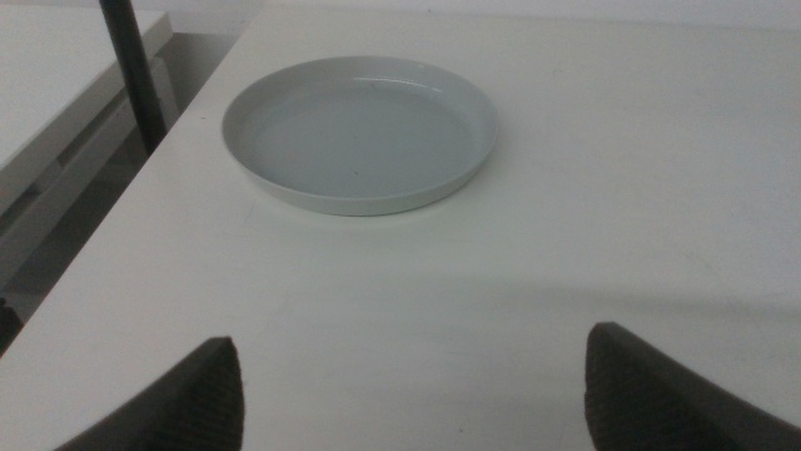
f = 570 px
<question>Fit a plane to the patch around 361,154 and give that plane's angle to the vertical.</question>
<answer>89°.</answer>
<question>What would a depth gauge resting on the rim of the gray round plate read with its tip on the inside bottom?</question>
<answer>17mm.</answer>
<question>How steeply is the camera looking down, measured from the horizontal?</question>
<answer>40°.</answer>
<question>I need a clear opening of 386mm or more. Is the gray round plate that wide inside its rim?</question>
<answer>No.</answer>
